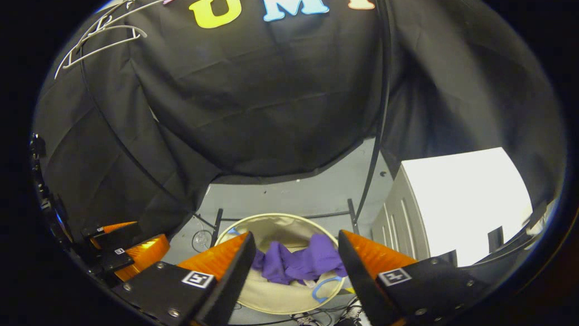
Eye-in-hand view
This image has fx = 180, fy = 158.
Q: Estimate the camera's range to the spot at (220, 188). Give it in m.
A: Looks like 1.496 meters.
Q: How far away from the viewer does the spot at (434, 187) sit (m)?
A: That's 0.350 meters.
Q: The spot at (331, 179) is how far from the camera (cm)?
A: Roughly 126.6 centimeters.
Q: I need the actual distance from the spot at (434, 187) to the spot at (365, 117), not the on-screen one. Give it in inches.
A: Roughly 32.1 inches.
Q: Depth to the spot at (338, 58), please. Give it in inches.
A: The camera is 29.6 inches from the spot at (338, 58).
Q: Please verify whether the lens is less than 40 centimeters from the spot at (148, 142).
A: No
